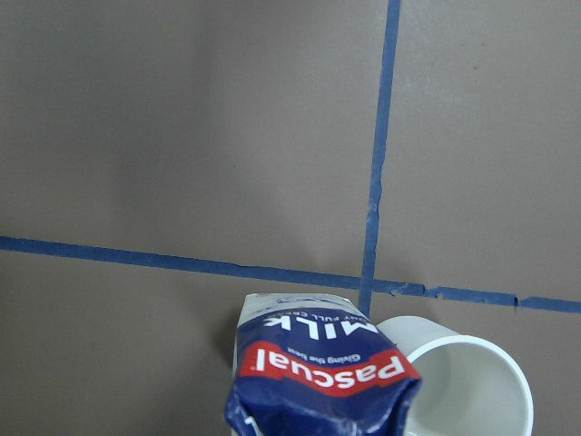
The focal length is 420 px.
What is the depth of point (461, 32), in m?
0.34
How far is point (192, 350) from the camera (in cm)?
31.4
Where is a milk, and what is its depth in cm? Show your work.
Pixel: (322, 378)
Edges: (233, 364), (411, 364)
Apparent size = 411 − 233 = 178 px
True size ≈ 7.1 cm
Distance from the camera = focal length × true size / apparent size = 420 × 7.1 / 178 = 16.8 cm
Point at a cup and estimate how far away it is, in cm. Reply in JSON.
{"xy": [464, 386], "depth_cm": 30.0}
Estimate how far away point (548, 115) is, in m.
0.35
